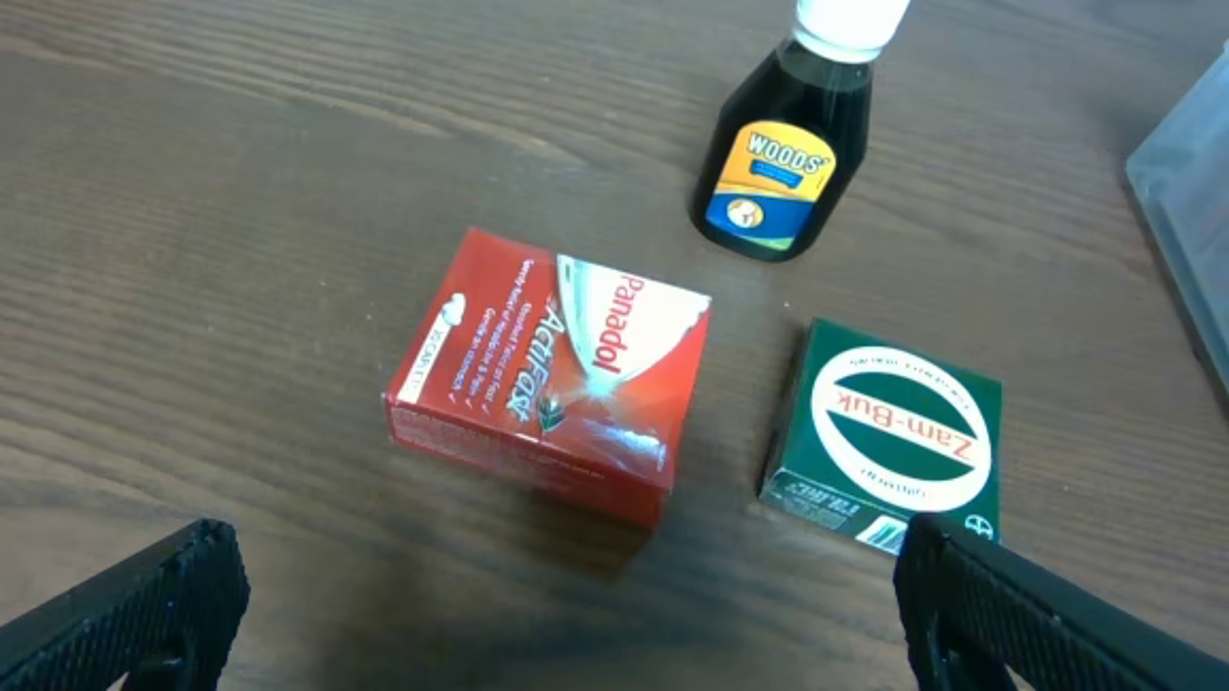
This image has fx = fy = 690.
Would a person facing the camera need to reach to their right to get the green box @ (x=887, y=436)?
no

To bring the green box @ (x=887, y=436) to the middle of the view, should the viewport pan right or left?
right

